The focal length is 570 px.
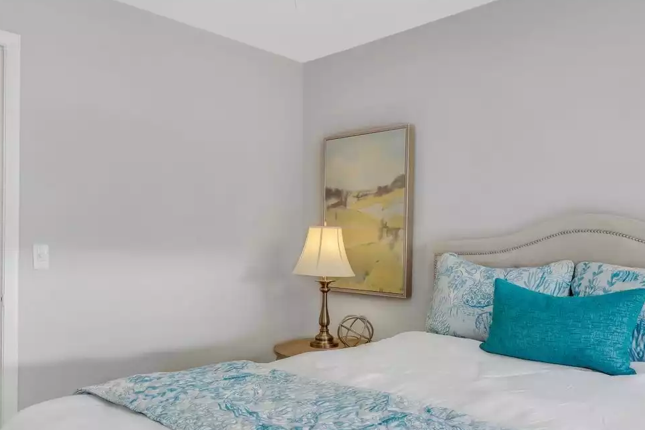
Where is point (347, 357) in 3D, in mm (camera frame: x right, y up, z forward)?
(90, -513, 2025)

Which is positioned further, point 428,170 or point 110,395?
point 428,170

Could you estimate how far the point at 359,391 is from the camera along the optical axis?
1.56 metres

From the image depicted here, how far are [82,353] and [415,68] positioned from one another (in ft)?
7.45

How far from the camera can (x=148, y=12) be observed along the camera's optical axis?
10.00 feet

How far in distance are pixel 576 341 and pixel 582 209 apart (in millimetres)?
829

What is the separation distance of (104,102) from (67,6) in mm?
449

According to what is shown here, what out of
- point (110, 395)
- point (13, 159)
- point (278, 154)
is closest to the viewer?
point (110, 395)

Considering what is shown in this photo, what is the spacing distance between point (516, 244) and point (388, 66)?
4.29 feet

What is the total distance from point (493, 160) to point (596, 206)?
553 millimetres

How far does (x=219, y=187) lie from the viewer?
3.35m

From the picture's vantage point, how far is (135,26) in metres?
3.00

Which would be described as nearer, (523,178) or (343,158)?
(523,178)

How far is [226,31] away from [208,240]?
118 cm

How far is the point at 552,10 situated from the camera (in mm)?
2694

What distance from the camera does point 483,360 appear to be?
2.01 m

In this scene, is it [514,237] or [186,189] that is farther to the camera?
[186,189]

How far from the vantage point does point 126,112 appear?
2.95 metres

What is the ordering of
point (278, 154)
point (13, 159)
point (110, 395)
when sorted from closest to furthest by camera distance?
1. point (110, 395)
2. point (13, 159)
3. point (278, 154)

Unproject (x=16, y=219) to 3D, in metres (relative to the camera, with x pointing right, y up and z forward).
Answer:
(-1.34, -0.02, 2.52)

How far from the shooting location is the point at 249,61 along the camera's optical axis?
3541mm

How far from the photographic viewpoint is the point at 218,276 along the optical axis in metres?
3.32

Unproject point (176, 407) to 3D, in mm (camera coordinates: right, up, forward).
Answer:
(-364, -479, 1402)
